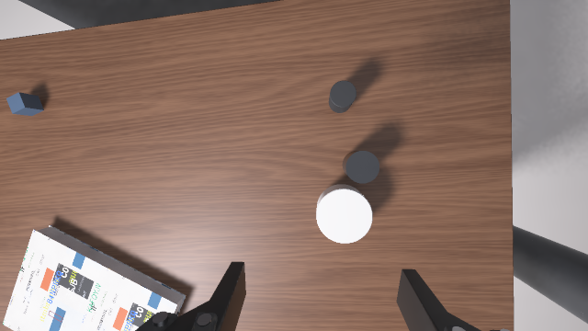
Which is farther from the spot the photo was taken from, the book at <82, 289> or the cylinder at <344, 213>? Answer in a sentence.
When the book at <82, 289> and the cylinder at <344, 213> are compared by camera distance, the farther is the book.

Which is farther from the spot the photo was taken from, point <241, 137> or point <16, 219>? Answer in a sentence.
When point <241, 137> and point <16, 219> are compared by camera distance, the farther is point <16, 219>.

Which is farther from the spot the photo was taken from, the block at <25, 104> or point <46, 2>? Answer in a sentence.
When the block at <25, 104> and point <46, 2> are compared by camera distance, the farther is point <46, 2>.

